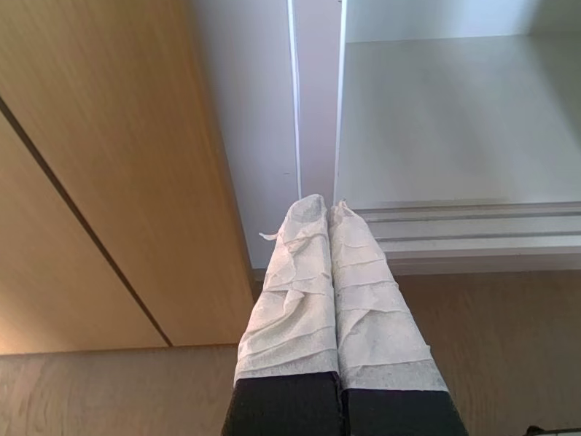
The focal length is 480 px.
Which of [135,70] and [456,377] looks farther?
[456,377]

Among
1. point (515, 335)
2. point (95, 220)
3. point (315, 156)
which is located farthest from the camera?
point (515, 335)

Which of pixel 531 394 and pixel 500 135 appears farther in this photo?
pixel 500 135

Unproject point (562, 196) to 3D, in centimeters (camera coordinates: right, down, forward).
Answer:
(50.6, -3.9, 89.5)

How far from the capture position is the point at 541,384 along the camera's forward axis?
77.3cm

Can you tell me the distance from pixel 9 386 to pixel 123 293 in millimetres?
371

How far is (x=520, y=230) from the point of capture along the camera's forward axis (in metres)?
0.85

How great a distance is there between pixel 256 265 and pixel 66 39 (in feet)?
1.73

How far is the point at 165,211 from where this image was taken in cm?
48.1

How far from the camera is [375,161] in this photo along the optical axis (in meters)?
0.96

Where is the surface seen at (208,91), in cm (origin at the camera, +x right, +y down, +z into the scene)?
(-6.5, -10.0, 37.7)

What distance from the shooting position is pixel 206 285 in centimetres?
62.1

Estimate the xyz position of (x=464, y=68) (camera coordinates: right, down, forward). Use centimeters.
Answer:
(40.6, -34.8, 113.0)

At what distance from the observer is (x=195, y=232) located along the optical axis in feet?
1.70

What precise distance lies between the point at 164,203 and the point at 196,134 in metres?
0.11

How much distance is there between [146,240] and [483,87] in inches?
34.65

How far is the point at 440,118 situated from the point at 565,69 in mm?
344

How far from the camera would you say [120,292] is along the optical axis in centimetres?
61.8

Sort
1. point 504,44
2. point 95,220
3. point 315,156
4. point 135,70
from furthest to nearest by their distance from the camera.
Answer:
point 504,44
point 315,156
point 95,220
point 135,70

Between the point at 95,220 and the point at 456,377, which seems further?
the point at 456,377

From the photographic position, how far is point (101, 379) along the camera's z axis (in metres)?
0.80

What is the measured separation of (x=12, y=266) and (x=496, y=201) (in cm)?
79.7

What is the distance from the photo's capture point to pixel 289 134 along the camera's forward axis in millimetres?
567
